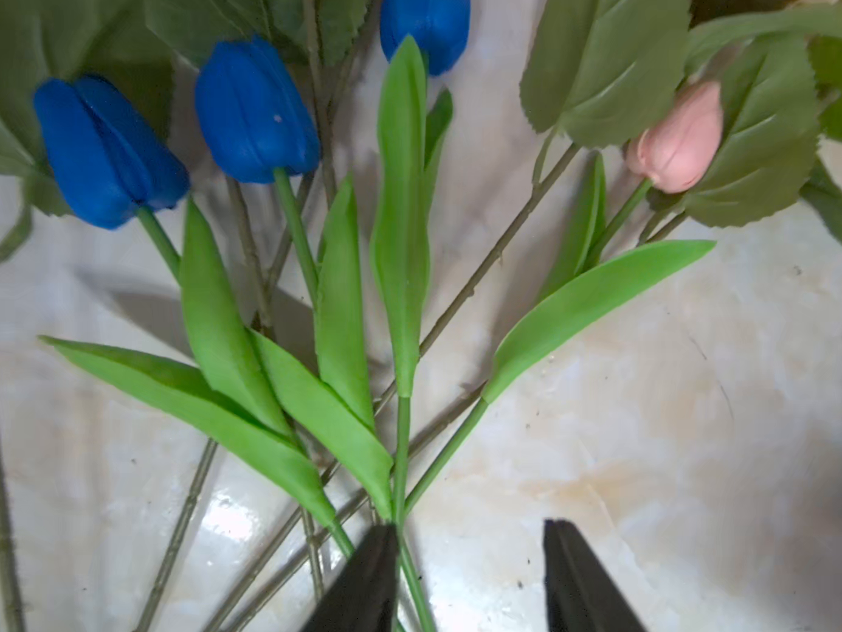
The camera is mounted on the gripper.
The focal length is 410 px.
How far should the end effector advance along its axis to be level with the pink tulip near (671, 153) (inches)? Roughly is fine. ~5 inches
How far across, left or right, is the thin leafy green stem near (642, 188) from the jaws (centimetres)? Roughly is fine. Right 8 centimetres
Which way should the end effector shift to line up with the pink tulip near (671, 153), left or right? Right
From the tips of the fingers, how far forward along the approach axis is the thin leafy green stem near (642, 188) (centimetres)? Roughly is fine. ~13 centimetres
